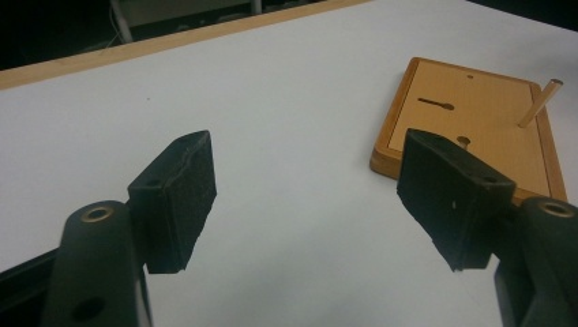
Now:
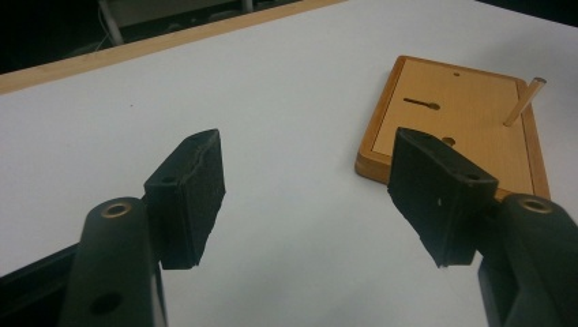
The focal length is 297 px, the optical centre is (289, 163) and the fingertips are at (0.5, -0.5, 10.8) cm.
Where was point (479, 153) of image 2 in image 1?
[494, 153]
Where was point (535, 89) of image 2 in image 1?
[550, 92]
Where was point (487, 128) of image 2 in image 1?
[502, 129]
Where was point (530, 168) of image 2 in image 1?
[546, 169]
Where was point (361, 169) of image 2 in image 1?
[377, 166]
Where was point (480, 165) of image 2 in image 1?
[496, 167]
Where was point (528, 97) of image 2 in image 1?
[542, 100]
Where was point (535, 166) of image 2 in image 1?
[550, 167]
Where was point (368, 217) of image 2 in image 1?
[383, 214]
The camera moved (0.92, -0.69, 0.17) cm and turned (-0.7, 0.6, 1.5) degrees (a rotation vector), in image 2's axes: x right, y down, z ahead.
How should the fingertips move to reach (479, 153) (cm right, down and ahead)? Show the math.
Same point in image 1: (494, 153)
Lens distortion: small, but the parallax is too slight for a reliable depth
Depth by eye ≈ 21.9 cm
Right of the camera = (x - centre x) × depth / focal length = (479 - 289) × 21.9 / 297 = 14.0 cm
Down from the camera = (y - centre y) × depth / focal length = (153 - 163) × 21.9 / 297 = -0.7 cm
From the fingertips = (right, down, depth) - fingertips = (14.0, -0.7, 21.9) - (0.5, -0.5, 10.8) = (13.5, -0.2, 11.1) cm
Between the fingers? no
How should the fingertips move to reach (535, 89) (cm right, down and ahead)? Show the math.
Same point in image 1: (550, 92)
Lens distortion: small
Without the rotation = (550, 92) rotated by (0.7, -0.6, -1.5) degrees = (543, 82)
Parallax in x = 543 - 535 = 8 px, too small to triangulate
Depth by eye ≈ 21.3 cm
Right of the camera ≈ 17.8 cm
Down from the camera ≈ -5.4 cm
From the fingertips = (right, down, depth) - fingertips = (17.8, -5.4, 21.3) - (0.5, -0.5, 10.8) = (17.3, -4.9, 10.5) cm
Between the fingers? no
